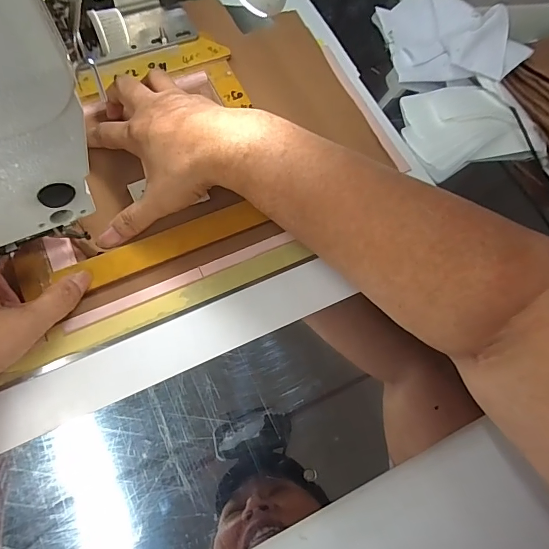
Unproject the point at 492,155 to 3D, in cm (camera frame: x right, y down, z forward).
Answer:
(20.8, -11.4, 39.4)

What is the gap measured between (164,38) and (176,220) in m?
0.187

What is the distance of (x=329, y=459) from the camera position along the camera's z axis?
2.999ft

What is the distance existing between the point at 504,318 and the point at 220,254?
0.201 meters

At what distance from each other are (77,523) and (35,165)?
21.9 centimetres

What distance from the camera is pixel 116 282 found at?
303mm

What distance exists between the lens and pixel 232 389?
287 millimetres

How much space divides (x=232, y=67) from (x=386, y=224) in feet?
0.869

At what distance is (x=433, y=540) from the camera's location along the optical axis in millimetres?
283

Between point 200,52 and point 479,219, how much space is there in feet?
1.006

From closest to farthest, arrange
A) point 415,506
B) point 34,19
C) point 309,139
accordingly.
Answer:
1. point 34,19
2. point 309,139
3. point 415,506

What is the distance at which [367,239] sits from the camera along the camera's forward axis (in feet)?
0.792

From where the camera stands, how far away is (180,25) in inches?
15.43

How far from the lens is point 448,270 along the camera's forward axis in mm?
224

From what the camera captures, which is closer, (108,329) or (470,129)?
(108,329)

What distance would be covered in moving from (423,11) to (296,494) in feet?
1.945

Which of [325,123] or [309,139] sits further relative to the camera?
[325,123]

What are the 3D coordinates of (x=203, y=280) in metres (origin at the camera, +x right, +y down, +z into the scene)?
(-0.057, 0.005, 0.315)

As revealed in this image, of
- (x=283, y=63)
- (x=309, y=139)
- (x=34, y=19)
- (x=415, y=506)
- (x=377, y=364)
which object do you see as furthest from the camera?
(x=283, y=63)

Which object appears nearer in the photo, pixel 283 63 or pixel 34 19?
pixel 34 19

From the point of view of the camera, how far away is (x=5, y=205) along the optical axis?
201mm

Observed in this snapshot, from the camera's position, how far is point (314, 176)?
0.813 feet

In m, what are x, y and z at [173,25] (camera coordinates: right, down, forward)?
(-0.098, -0.242, 0.391)
